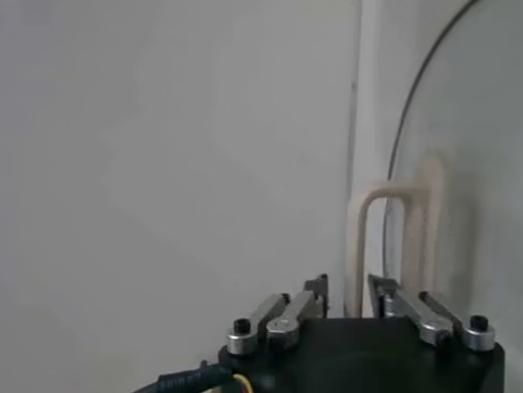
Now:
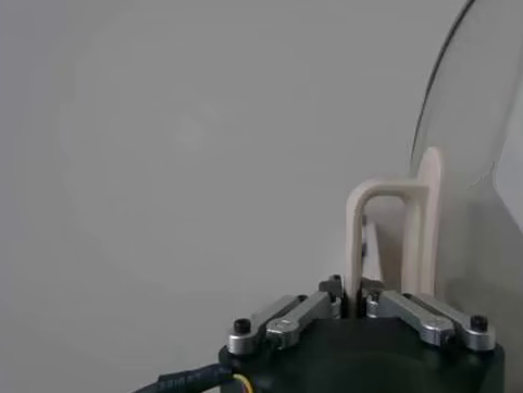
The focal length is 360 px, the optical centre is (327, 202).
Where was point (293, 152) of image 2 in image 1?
[121, 282]
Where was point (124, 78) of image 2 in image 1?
out of view
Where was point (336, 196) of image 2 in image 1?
[177, 335]
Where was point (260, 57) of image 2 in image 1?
[82, 176]
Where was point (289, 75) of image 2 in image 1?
[115, 196]
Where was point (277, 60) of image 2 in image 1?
[102, 180]
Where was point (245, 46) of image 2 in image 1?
[64, 165]
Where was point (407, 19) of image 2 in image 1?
[237, 144]
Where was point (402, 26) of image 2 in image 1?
[234, 151]
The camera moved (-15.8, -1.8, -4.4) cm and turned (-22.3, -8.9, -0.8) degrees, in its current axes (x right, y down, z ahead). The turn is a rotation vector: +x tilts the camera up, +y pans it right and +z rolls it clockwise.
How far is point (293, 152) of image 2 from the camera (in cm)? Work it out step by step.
In image 1: (121, 282)
Lens distortion: small
Corrected for the turn = (121, 282) rotated by (22.3, 8.9, 0.8) degrees = (191, 137)
Disparity in x = 191 - 293 = -102 px
Pixels from centre = 191 - 327 = -136 px
Depth = (focal length * move right - pixels from centre * move ahead) / disparity = (360 * (-15.8) - (-136) * (-4.4)) / (-102) = (-5688 - 598.4) / (-102) = -6286.4 / (-102) = 61.6 cm
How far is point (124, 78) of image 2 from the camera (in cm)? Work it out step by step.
In image 1: out of view, so can't triangulate
Depth by eye ≈ 53.7 cm
